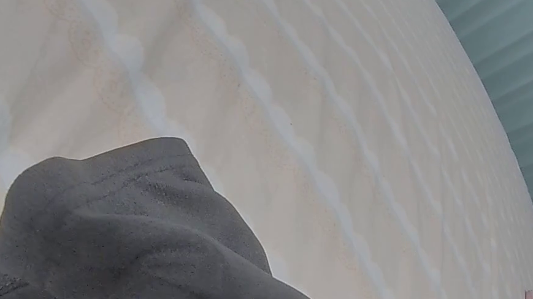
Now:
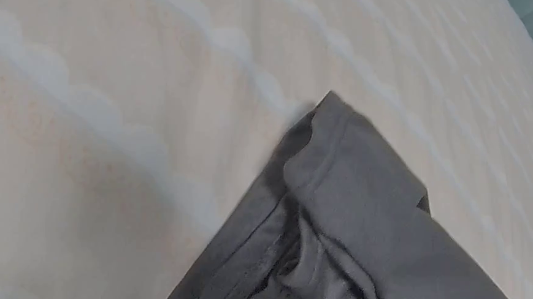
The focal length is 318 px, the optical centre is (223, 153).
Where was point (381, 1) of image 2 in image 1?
[331, 64]
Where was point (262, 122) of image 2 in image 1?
[123, 127]
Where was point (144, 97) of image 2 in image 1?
[12, 70]
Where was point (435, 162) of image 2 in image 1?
[342, 234]
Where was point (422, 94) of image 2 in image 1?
[349, 161]
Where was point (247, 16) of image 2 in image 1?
[157, 33]
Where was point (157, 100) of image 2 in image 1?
[23, 76]
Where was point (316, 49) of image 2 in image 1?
[224, 82]
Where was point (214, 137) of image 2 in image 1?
[63, 125]
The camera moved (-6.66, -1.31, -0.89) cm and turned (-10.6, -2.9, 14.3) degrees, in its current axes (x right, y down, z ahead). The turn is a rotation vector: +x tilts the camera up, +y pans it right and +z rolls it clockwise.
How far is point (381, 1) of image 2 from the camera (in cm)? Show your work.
In image 1: (331, 64)
Lens distortion: too large to triangulate
Estimated depth: about 26.9 cm
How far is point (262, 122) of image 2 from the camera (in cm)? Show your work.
In image 1: (123, 127)
Lens distortion: small
Without the rotation = (123, 127) rotated by (10.6, 2.9, -14.3) degrees = (127, 92)
Parallax in x = 127 - 262 = -135 px
Pixels from centre = 127 - 223 = -96 px
Depth = (focal length * move right - pixels from centre * move ahead) / parallax = (318 * (-6.66) - (-96) * (-0.89)) / (-135) = (-2117.88 - 85.44) / (-135) = -2203.32 / (-135) = 16.3 cm
